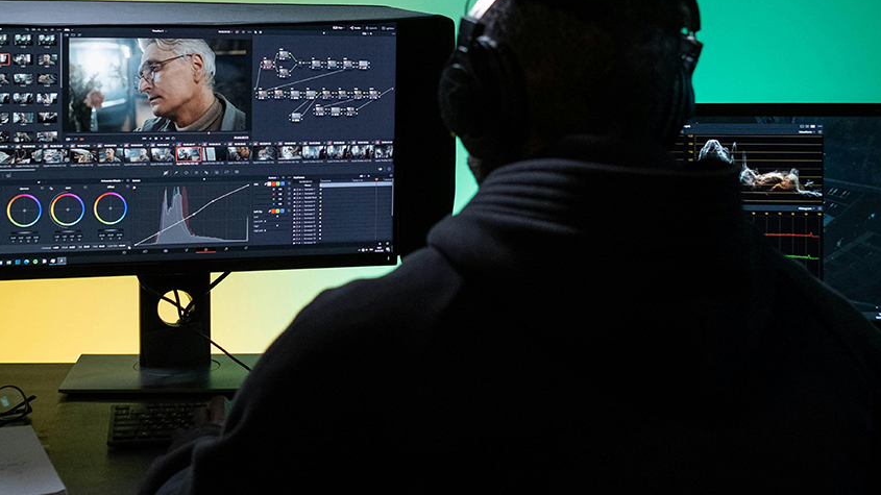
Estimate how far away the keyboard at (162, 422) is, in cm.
121.3
